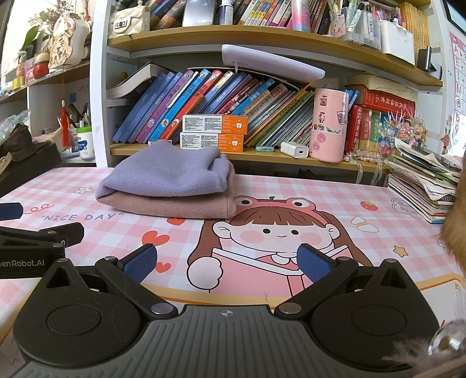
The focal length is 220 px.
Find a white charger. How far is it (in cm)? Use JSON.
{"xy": [291, 149], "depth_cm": 45.7}
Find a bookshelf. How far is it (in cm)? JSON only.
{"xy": [250, 154], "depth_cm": 47.0}
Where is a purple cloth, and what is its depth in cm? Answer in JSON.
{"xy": [172, 177], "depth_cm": 28.2}
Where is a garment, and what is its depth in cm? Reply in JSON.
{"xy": [217, 205], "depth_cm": 27.3}
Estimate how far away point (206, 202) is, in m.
0.27
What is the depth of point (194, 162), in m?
0.34
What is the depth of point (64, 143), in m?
0.50
